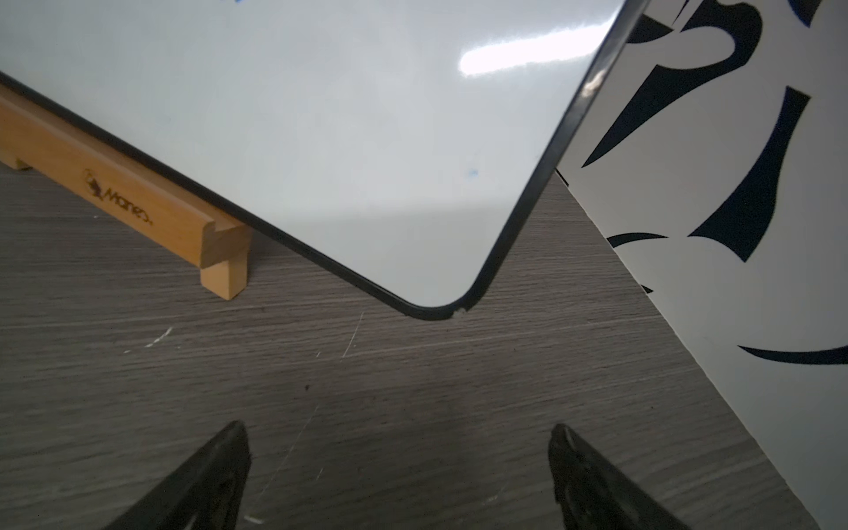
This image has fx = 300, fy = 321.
The wooden stand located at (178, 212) right of the gripper? (yes/no)
=> no
How far does the arm still need to advance before the fingertips are even with the wooden stand?
=> approximately 0.055 m
